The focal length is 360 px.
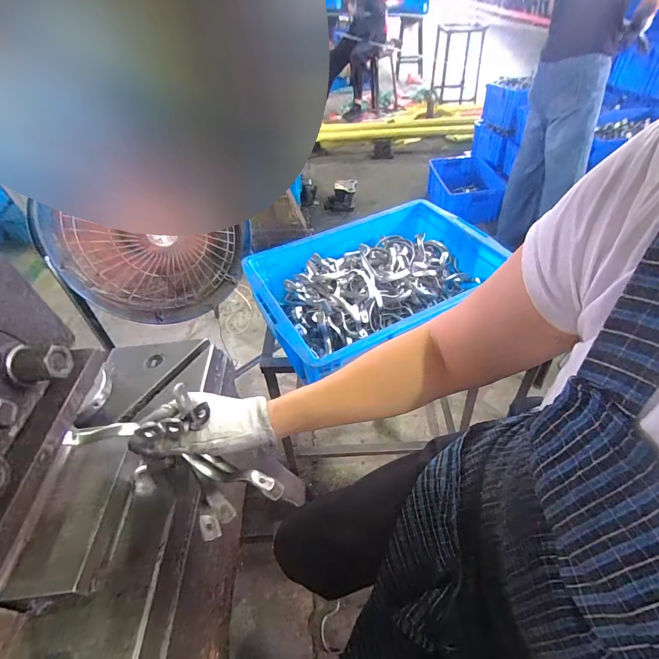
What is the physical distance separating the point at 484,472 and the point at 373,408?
0.174 m

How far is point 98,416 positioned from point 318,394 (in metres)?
0.273

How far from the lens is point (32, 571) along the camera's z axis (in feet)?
1.015

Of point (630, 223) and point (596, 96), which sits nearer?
point (630, 223)

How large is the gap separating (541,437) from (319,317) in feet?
1.547

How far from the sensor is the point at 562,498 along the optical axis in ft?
0.692

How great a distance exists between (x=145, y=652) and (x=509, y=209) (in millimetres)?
1976

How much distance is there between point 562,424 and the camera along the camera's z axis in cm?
21.4

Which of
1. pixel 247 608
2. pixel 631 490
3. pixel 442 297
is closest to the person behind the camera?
pixel 631 490

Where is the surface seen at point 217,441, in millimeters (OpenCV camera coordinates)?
(-96, 98, 318)

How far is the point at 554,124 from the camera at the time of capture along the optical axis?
1.311 m

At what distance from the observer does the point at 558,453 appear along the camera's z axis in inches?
8.45

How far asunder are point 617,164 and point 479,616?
42.3 centimetres

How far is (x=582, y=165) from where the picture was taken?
53.58 inches

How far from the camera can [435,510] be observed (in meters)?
0.424

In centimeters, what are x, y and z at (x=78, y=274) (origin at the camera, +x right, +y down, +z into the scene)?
(-53.5, -11.8, 82.6)

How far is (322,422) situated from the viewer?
14.42 inches

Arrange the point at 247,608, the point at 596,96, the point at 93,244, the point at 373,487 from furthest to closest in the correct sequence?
the point at 596,96 > the point at 247,608 > the point at 93,244 > the point at 373,487

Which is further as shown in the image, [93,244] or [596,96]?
[596,96]

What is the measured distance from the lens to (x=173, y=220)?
901mm

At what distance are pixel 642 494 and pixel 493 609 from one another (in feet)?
0.851

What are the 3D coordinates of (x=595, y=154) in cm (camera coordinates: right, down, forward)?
(112.5, -73.6, 141.7)
